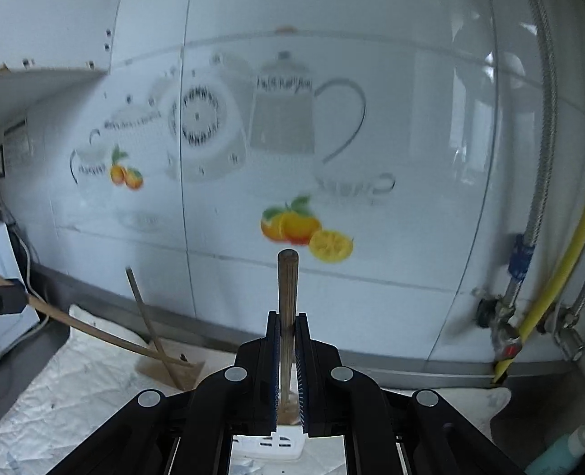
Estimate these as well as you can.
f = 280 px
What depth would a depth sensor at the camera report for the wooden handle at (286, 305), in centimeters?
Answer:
roughly 11.3 centimetres
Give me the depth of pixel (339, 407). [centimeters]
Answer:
roughly 7.1 centimetres
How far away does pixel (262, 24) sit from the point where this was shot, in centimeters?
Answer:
roughly 21.8 centimetres
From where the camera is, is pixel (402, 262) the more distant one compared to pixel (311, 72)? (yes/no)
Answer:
yes
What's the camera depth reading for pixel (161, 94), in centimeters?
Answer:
roughly 26.4 centimetres
